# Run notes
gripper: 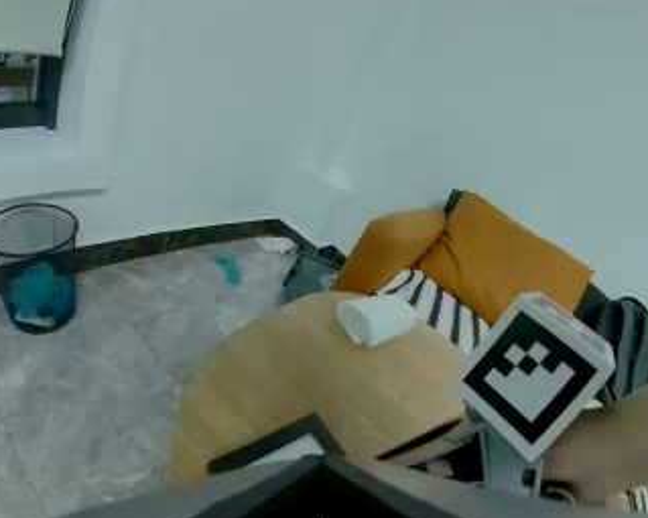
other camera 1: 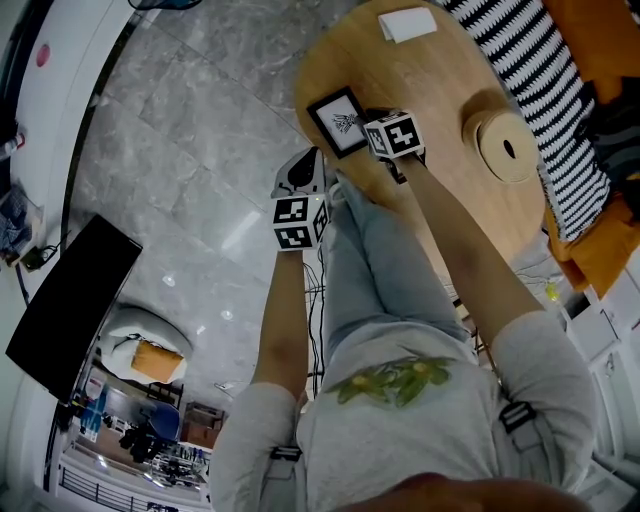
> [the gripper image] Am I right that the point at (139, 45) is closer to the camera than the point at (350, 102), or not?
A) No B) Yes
B
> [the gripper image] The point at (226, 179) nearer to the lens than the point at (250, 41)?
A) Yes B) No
B
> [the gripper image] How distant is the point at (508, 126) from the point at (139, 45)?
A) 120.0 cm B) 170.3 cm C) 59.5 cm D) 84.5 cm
A
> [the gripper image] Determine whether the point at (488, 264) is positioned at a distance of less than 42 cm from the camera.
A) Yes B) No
B
